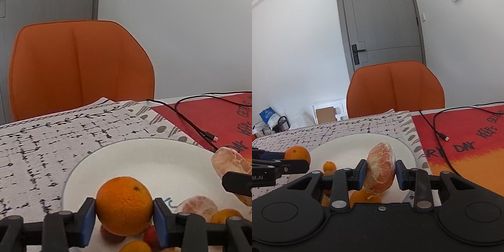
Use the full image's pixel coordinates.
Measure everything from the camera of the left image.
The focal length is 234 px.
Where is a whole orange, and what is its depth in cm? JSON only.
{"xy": [124, 205], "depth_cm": 13.7}
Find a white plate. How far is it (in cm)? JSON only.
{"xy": [128, 155], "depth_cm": 28.6}
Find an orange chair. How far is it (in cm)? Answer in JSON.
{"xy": [77, 67], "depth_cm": 68.7}
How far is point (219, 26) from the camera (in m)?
0.768
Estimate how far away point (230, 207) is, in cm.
23.9
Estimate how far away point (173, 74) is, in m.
1.069
